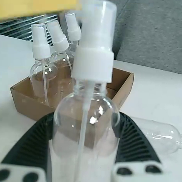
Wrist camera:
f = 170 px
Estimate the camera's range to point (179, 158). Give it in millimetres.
Point (179, 158) sits about 249 millimetres away.

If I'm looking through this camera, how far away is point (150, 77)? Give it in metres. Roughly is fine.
0.40 metres, roughly.

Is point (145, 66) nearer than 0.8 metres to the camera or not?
yep

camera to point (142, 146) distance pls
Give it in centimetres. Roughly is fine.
About 9 centimetres from the camera.

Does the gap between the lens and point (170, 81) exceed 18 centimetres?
yep

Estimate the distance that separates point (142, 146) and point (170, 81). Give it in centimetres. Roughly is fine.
Approximately 34 centimetres.

